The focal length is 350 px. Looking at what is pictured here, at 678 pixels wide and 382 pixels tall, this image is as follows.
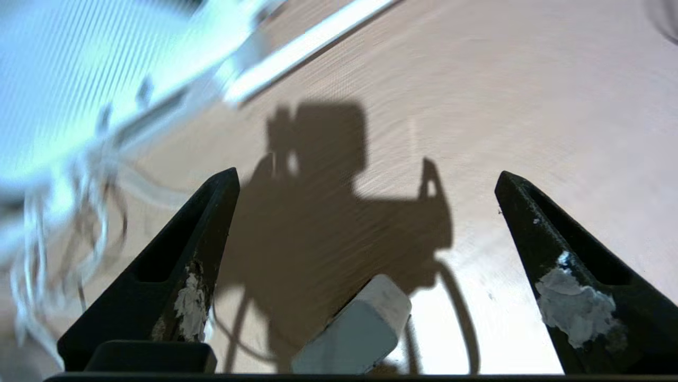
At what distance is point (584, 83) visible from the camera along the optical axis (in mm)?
219

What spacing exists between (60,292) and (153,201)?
3.43 inches

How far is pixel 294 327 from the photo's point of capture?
0.21 m

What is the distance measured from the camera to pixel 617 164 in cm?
20.7

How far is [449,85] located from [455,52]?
25 mm

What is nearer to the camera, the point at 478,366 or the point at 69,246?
the point at 478,366

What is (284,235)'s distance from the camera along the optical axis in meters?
0.22

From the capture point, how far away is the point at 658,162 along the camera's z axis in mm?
205

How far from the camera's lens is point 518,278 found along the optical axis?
20.0cm

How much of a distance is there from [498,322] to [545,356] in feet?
0.10

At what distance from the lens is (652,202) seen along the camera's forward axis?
0.20m

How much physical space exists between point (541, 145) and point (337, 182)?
0.428 feet

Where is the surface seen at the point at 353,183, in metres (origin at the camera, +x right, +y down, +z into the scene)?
(0.008, -0.008, 0.222)

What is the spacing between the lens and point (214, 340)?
21.4cm

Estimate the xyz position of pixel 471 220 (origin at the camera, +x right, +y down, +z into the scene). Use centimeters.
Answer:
(8.0, 1.5, 21.0)

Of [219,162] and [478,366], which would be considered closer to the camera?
[478,366]

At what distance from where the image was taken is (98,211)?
23.7cm

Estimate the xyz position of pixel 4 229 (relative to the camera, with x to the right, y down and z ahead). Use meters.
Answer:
(-0.222, 0.022, 0.225)

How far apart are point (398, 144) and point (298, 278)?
0.350ft

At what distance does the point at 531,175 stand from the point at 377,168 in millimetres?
95
